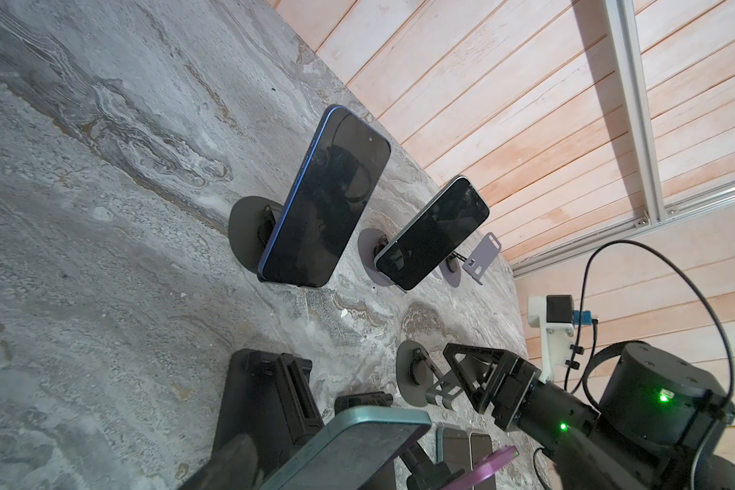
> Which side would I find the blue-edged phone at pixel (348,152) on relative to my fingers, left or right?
Left
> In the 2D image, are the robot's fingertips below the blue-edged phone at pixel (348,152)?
Yes
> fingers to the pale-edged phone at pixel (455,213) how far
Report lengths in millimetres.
Around 284 mm
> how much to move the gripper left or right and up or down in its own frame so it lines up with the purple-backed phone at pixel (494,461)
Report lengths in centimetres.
Right 6.2 cm / down 12.3 cm
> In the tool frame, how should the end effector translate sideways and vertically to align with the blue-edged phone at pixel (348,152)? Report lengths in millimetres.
Left 46 mm / up 57 mm
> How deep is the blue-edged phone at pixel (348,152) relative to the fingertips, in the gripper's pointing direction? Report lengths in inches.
Around 7.6 in
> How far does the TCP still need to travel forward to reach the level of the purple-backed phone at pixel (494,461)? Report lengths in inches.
Around 2.9 in
